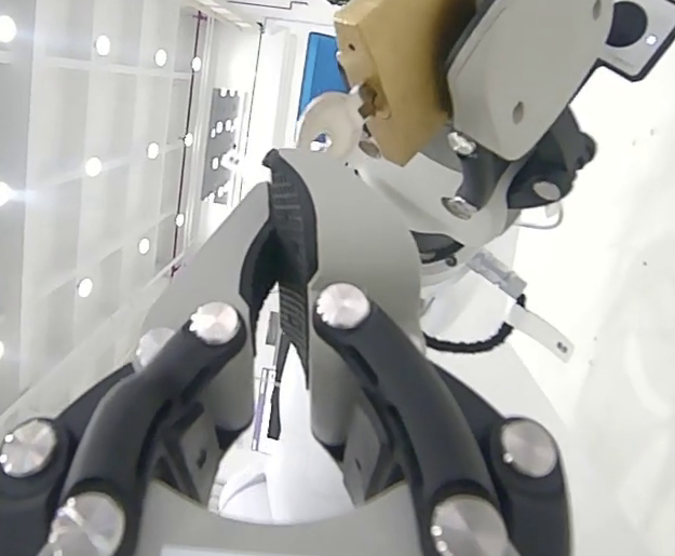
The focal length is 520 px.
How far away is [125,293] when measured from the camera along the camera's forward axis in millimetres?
6633

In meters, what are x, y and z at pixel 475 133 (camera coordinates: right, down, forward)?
(0.034, -0.035, 0.128)

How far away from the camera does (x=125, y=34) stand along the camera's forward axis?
5.338 meters

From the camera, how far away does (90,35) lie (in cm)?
475.0

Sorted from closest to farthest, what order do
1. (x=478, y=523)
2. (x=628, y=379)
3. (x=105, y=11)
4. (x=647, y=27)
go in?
(x=478, y=523), (x=647, y=27), (x=628, y=379), (x=105, y=11)

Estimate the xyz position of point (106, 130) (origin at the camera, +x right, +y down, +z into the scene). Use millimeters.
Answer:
(-2592, -1643, 5466)

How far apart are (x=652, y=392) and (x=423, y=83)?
32.6cm

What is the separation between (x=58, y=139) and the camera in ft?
15.551

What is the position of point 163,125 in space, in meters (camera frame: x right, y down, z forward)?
(-2.238, -1.964, 6.422)

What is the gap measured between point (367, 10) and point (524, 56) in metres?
0.041

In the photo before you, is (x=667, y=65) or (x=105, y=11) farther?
(x=105, y=11)

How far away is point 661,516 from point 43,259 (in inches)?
222.54

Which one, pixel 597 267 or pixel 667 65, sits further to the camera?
pixel 597 267

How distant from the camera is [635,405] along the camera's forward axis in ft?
1.268

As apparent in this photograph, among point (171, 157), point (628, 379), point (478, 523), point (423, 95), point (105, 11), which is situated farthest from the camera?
point (171, 157)

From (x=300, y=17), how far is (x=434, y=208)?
278.23 inches

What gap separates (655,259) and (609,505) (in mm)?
175

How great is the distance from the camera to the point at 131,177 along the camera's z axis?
608.0 centimetres

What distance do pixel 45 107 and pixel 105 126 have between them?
1029 mm

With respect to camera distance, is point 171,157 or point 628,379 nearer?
point 628,379

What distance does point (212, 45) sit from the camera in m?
6.618

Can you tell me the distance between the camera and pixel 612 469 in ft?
1.351

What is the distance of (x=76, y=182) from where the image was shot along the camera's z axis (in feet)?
16.759
